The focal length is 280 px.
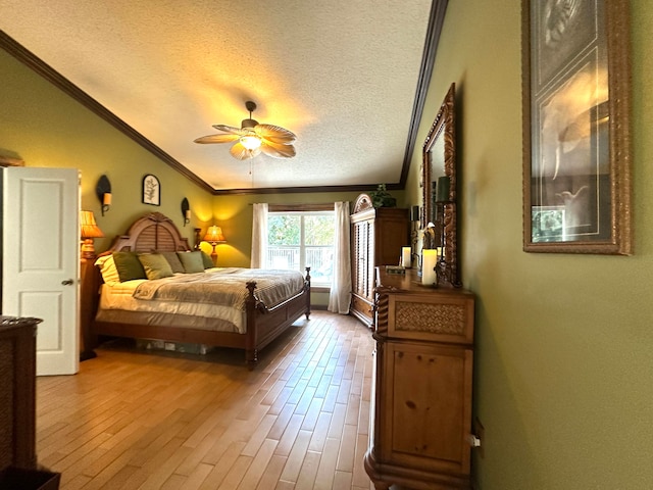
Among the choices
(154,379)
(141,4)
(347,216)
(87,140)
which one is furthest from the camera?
(347,216)

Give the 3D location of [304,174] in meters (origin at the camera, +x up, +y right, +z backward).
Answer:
(1.29, -0.40, -5.16)

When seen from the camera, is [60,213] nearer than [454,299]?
No

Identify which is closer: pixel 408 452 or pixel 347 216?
pixel 408 452

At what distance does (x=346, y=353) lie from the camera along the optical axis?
3.39 metres

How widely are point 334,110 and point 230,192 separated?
137 inches

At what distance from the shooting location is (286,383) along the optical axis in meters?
2.66

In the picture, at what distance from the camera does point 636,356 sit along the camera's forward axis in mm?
548

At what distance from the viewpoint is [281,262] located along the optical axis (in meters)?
6.10

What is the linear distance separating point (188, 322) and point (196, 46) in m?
2.74

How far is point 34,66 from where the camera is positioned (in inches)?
115

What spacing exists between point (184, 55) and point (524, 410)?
11.6ft

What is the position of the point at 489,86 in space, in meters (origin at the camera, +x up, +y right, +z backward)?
(0.71, 0.73, -1.27)

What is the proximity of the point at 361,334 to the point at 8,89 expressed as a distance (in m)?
4.80

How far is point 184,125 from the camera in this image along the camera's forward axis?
12.7ft

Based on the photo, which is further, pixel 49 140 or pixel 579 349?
pixel 49 140

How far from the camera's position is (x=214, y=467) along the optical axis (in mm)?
1644

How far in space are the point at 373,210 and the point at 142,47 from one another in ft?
10.8

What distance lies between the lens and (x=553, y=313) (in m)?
0.81

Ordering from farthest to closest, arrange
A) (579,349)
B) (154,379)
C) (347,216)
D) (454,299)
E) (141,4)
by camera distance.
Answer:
(347,216)
(154,379)
(141,4)
(454,299)
(579,349)

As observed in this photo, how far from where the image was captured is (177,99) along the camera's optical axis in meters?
3.35

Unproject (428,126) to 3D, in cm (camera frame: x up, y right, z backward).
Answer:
(118, 101, -281)

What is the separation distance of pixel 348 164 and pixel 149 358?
153 inches
